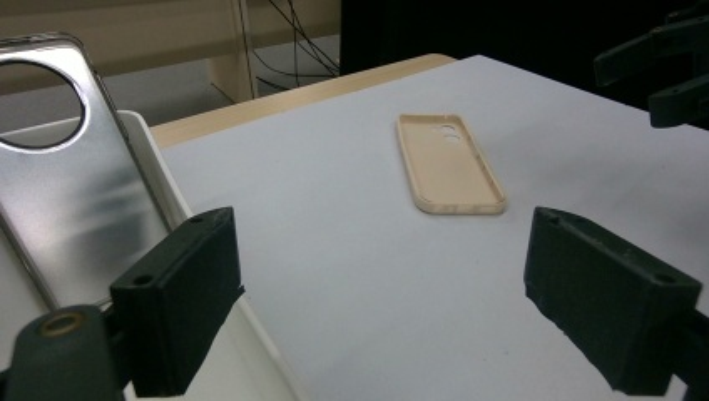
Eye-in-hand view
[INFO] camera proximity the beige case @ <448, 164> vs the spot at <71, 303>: The spot at <71, 303>.
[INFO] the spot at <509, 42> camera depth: 1.173 meters.
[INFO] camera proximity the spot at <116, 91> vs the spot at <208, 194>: The spot at <208, 194>.
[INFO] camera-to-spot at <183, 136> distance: 0.448 meters.
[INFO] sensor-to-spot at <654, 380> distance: 0.068 meters.
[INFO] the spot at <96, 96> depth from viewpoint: 0.230 meters.
